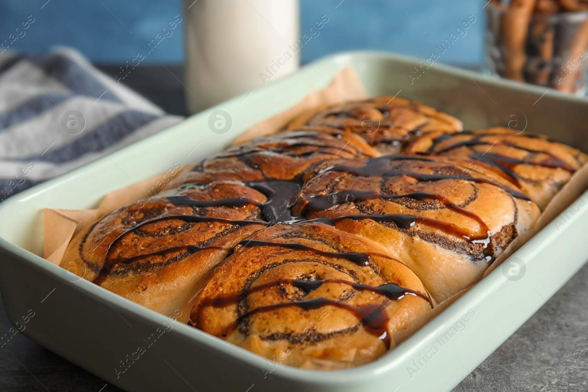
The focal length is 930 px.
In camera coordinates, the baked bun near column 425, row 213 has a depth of 38.4 centimetres.
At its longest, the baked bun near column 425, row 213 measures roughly 9.5 centimetres.
